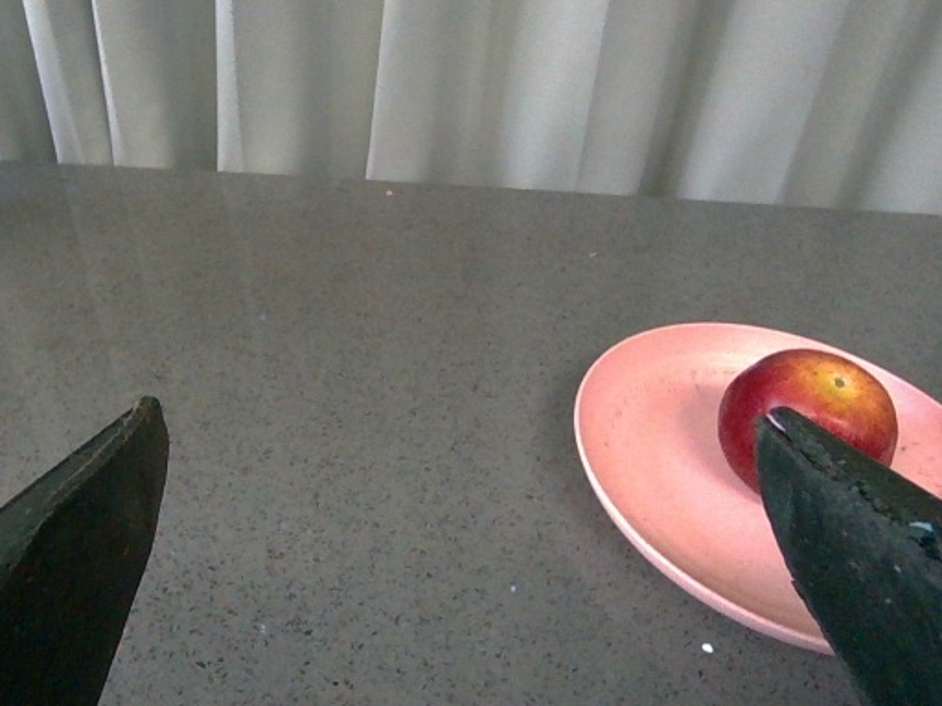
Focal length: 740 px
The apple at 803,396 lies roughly 33.2 cm from the fingertips.
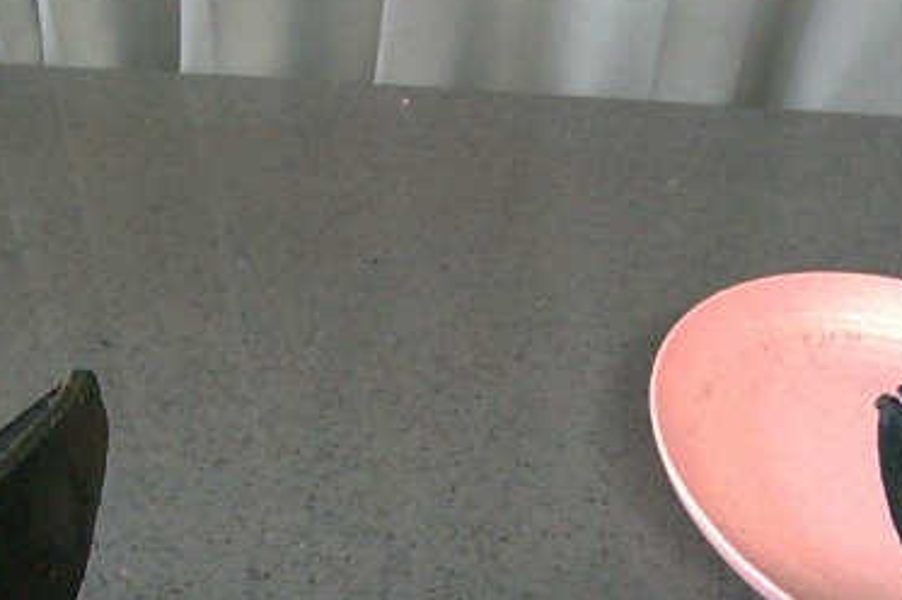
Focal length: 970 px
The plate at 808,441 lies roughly 37.1 cm from the fingertips.
